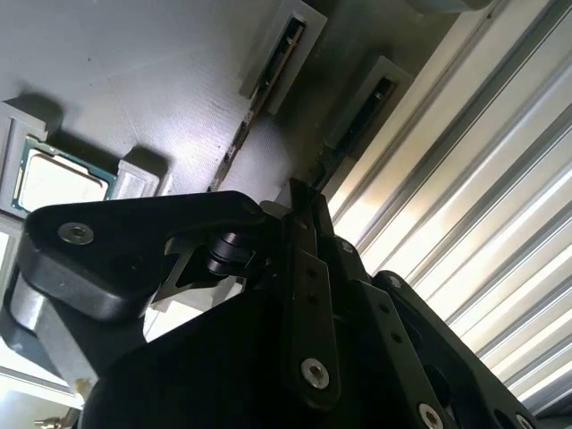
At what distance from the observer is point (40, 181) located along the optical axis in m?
0.147

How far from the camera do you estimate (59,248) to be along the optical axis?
6.8 centimetres

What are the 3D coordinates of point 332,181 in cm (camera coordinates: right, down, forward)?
(2.1, -1.4, 15.4)

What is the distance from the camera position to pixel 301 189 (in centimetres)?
15.2

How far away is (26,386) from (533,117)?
33.7 cm

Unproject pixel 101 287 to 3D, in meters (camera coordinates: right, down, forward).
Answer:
(-0.035, 0.014, 0.067)

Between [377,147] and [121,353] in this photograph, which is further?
[377,147]

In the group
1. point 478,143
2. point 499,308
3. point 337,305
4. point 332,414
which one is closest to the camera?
point 332,414

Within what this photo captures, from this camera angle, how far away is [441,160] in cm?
16.4

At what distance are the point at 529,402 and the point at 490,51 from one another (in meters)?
0.250

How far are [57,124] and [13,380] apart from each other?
0.636 ft

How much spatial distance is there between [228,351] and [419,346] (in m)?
0.058

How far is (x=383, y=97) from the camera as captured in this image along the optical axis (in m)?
0.122

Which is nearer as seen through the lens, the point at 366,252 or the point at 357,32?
the point at 357,32

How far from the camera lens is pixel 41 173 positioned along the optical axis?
0.477 feet

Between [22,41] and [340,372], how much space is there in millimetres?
159

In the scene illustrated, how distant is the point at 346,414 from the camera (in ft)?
0.209

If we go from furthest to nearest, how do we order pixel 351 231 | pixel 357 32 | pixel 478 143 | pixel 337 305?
pixel 351 231 → pixel 478 143 → pixel 357 32 → pixel 337 305

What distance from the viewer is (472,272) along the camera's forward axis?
0.644 ft

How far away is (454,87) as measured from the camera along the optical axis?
14.9cm

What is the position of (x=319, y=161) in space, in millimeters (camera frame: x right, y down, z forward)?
(15, -24, 159)

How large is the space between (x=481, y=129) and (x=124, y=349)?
0.533 ft

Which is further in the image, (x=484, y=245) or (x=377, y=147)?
(x=484, y=245)
